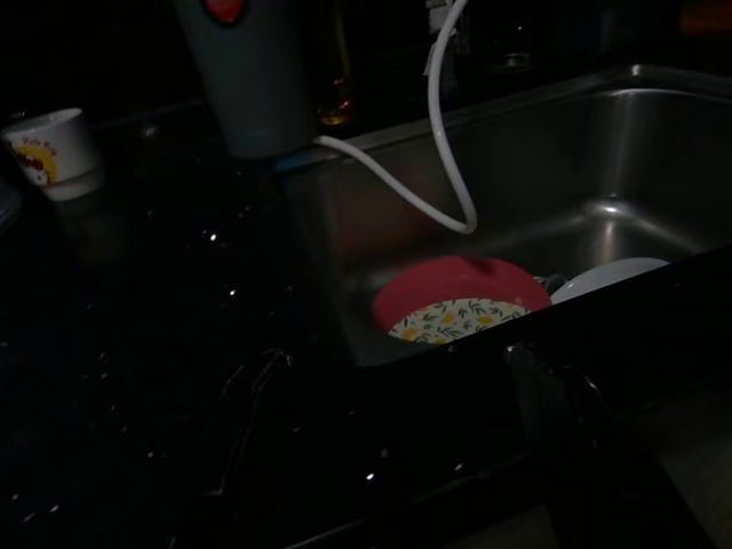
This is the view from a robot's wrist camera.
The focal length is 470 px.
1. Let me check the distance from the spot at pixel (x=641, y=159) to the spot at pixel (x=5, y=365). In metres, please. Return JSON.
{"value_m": 0.728}
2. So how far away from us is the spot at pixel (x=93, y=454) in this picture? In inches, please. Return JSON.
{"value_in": 8.8}
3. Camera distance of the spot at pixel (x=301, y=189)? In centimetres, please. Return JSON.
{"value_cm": 53.8}
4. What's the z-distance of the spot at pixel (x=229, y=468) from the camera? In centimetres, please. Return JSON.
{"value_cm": 7.1}
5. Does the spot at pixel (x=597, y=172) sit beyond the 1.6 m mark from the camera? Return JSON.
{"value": false}
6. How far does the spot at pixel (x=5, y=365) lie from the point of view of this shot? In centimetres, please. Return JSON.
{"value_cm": 29.4}
